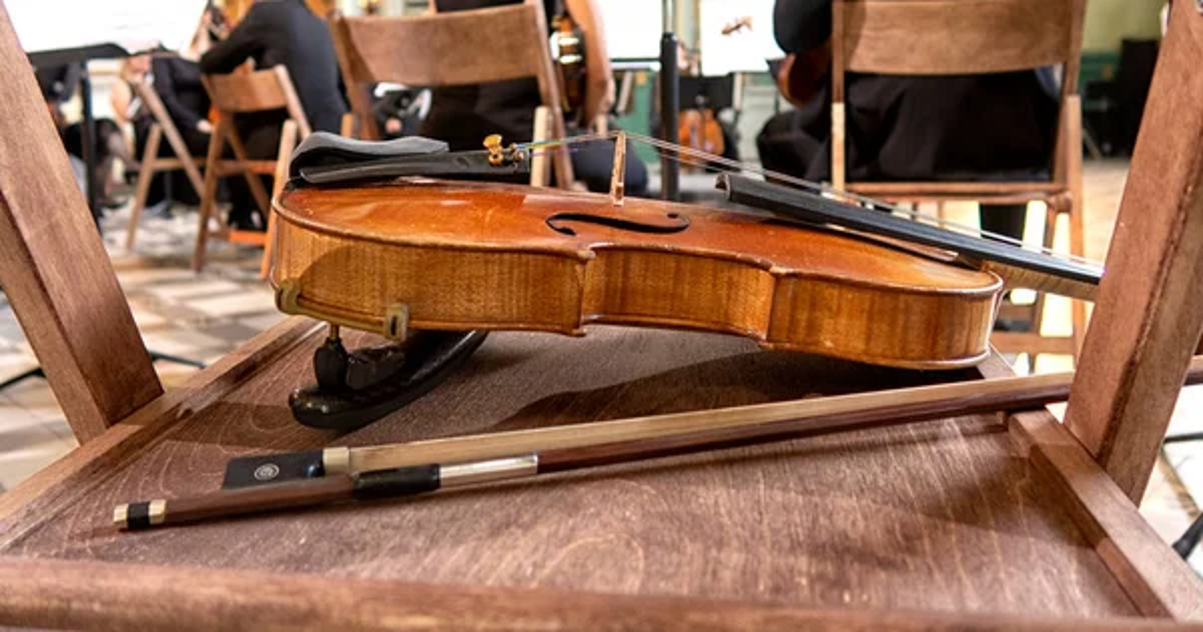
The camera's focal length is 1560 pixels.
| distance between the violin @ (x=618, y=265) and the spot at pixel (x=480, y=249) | 7.3 centimeters. |
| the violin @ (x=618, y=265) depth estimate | 77.0 centimeters. |
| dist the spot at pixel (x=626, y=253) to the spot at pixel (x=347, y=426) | 16.0 centimeters. |
